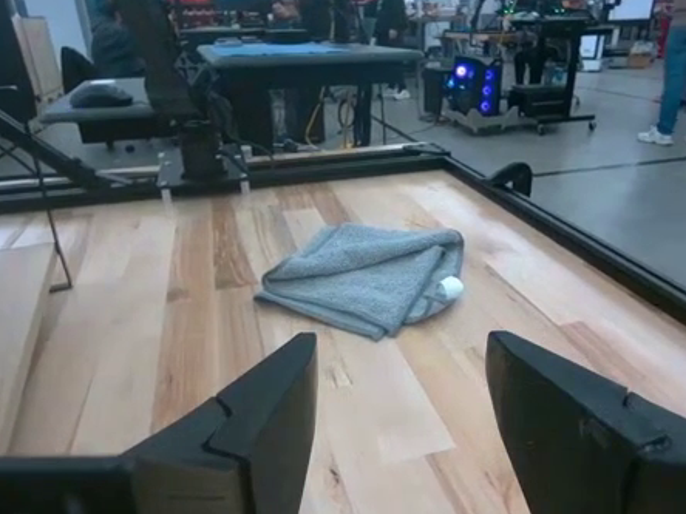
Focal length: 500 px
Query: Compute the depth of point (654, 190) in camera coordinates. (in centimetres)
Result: 316.7 centimeters
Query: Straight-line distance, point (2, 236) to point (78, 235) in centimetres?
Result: 9.0 centimeters
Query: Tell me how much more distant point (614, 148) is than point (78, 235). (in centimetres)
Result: 337.6 centimeters
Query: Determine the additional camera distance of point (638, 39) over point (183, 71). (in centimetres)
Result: 424.6 centimeters
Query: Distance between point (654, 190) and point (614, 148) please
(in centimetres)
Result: 93.4 centimeters
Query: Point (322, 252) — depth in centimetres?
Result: 48.4 centimeters
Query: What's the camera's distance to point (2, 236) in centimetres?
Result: 59.6 centimeters
